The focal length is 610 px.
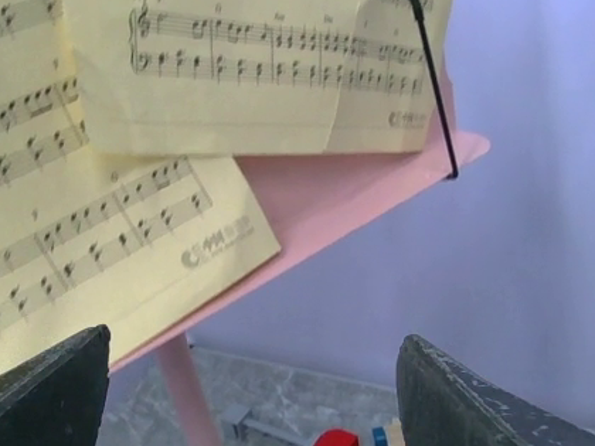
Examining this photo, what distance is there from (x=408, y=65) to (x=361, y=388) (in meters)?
0.581

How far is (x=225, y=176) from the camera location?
9.79 inches

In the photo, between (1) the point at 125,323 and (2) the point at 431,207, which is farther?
(2) the point at 431,207

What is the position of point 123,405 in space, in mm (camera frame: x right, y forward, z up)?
(-250, 851, -262)

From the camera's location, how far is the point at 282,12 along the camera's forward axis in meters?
0.263

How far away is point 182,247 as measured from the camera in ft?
0.759

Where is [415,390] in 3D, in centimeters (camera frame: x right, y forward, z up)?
(2.5, 12.7, -3.5)

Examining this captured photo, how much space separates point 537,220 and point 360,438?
0.331m

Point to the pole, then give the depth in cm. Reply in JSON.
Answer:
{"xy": [189, 411], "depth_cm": 33.4}

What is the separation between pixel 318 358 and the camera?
879mm

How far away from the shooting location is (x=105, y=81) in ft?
0.708

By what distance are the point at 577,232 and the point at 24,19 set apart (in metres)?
0.591

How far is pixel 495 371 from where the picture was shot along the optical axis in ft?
2.502

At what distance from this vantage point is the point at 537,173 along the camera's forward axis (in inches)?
25.15

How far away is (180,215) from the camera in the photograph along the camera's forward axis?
0.235 metres

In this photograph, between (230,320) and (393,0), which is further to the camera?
(230,320)

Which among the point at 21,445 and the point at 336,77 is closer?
the point at 21,445

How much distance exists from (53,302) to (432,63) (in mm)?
227
